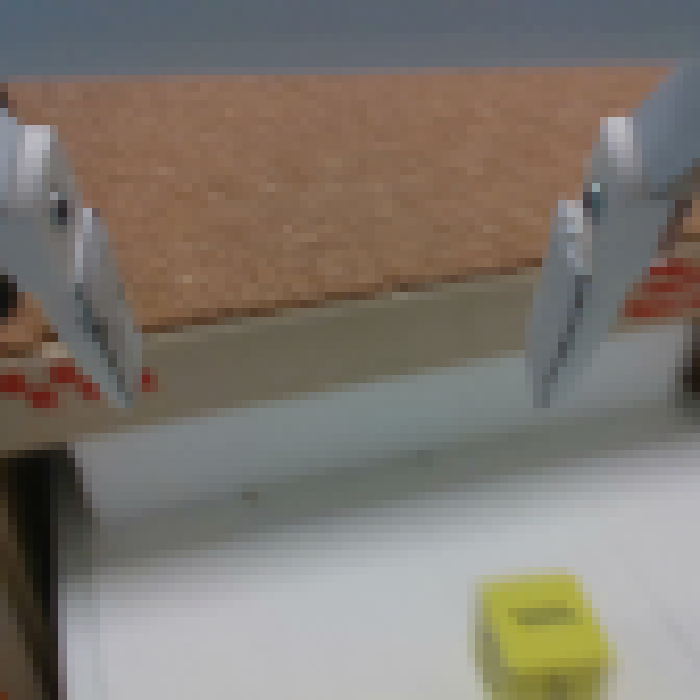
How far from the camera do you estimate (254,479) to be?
14.37 inches

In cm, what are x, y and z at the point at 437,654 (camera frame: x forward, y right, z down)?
(31.1, 2.8, 10.7)

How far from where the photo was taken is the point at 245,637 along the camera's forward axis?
0.318 metres

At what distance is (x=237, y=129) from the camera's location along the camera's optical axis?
40.4 centimetres

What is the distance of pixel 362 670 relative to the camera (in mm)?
307

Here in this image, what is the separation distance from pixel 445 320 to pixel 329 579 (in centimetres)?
11.0

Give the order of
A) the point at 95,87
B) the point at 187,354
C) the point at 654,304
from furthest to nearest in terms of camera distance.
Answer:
1. the point at 95,87
2. the point at 654,304
3. the point at 187,354

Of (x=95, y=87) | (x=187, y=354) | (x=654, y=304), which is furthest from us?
(x=95, y=87)

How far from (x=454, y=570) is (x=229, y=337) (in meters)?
0.128

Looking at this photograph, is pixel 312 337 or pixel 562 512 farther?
pixel 562 512

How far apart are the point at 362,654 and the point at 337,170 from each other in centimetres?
19.5

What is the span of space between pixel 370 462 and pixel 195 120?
0.179 m

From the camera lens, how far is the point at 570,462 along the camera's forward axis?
1.247 feet

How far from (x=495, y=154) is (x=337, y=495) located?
6.38 inches

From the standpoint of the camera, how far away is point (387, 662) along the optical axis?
309 mm

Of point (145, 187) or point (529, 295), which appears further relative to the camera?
point (145, 187)

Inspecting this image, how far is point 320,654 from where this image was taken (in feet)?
1.024

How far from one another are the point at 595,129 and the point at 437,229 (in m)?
0.113

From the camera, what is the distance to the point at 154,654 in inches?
12.32

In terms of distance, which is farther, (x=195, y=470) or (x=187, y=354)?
(x=195, y=470)

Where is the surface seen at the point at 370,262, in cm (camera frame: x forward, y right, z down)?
(31.6, 0.4, -3.2)

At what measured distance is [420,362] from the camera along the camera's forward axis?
1.043ft

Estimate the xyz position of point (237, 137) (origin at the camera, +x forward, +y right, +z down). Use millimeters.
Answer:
(398, -55, -97)
